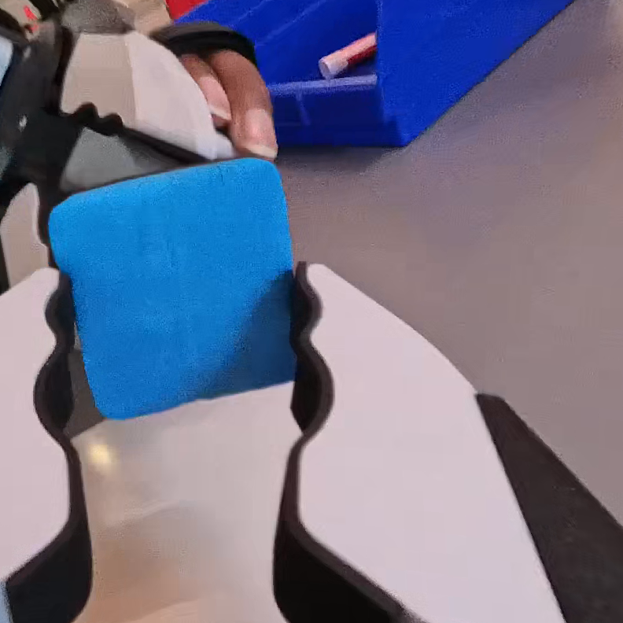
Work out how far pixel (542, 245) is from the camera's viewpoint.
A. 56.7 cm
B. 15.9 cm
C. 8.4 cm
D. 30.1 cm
D.

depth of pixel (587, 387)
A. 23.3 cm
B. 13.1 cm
A.

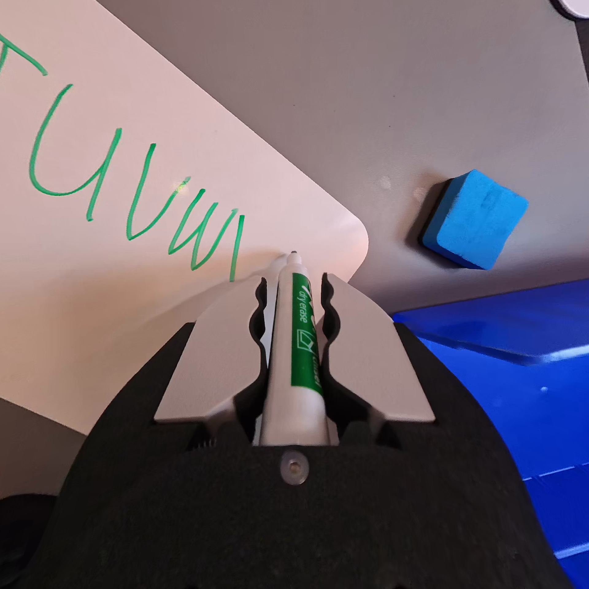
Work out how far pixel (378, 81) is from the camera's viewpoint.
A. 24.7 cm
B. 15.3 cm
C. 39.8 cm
B.

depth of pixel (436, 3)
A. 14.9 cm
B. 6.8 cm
A.

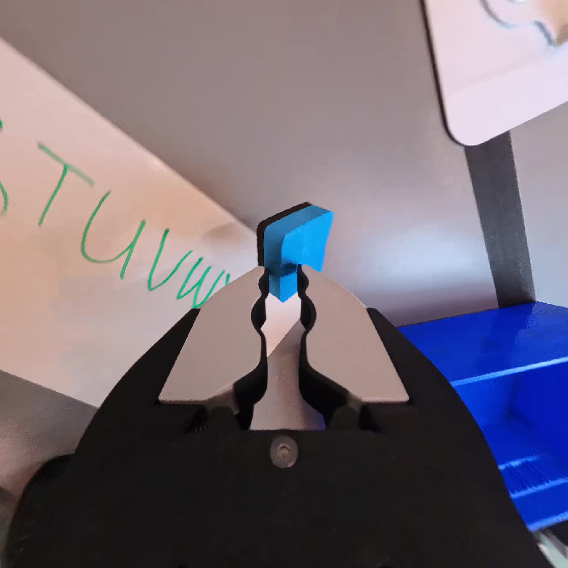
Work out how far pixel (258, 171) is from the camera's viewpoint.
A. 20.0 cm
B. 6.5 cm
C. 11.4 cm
A.

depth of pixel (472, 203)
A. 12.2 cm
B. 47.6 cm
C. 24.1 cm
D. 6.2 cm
C.

